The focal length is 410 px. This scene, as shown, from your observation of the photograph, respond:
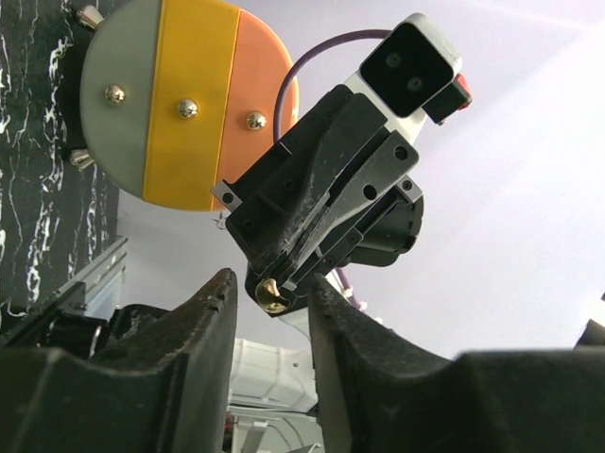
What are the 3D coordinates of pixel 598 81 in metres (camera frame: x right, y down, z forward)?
(0.503, -0.247, 0.722)

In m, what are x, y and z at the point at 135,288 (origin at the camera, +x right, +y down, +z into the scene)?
(-0.323, 0.120, 0.769)

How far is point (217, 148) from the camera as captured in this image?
1.478ft

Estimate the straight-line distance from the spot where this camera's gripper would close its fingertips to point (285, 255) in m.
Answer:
0.01

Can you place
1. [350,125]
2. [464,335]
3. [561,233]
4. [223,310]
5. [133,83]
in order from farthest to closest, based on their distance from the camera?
[464,335]
[561,233]
[133,83]
[350,125]
[223,310]

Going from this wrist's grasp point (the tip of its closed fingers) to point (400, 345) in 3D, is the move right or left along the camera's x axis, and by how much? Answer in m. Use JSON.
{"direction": "right", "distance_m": 0.031}

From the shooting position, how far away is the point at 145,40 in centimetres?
41.5

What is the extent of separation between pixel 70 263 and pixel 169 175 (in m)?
0.20

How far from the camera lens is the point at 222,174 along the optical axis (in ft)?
1.51

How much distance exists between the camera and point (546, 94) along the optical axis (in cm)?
72.5

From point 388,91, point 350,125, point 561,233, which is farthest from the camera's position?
point 561,233

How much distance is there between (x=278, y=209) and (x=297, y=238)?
1.64 inches

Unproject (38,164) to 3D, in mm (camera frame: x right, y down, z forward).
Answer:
(-266, -62, 394)

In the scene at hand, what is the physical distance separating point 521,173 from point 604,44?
23.9 centimetres

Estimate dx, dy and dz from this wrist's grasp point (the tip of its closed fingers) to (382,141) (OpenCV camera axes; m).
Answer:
(0.054, -0.065, 0.072)

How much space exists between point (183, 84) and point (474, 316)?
705mm

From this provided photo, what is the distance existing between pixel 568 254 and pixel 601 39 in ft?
1.24

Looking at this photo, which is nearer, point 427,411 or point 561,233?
point 427,411

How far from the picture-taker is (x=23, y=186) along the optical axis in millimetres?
373

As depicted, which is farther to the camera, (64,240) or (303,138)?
(64,240)

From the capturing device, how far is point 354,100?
215mm

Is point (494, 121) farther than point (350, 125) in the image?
Yes

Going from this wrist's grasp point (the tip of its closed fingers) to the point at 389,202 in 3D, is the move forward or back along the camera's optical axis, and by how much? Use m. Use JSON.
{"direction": "forward", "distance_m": 0.095}

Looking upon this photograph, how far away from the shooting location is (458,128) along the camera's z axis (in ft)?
2.40

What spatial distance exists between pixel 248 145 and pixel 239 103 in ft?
0.15

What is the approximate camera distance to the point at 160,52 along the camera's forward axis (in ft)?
1.37

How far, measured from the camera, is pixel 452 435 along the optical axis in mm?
39
